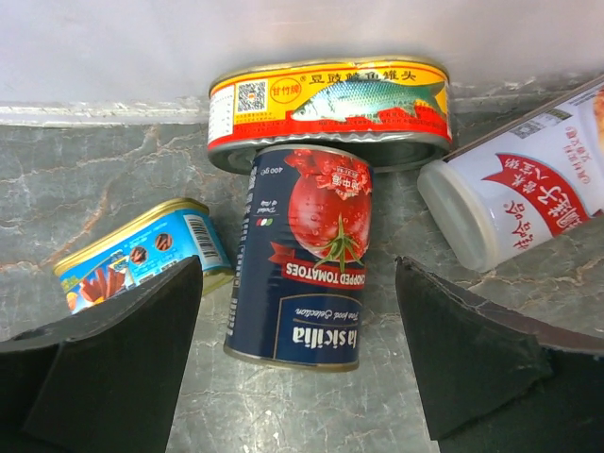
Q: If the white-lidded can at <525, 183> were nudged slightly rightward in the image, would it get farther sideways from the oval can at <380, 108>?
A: yes
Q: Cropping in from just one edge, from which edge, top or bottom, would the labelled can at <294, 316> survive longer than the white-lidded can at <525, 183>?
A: top
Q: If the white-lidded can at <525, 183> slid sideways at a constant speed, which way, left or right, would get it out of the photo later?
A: left
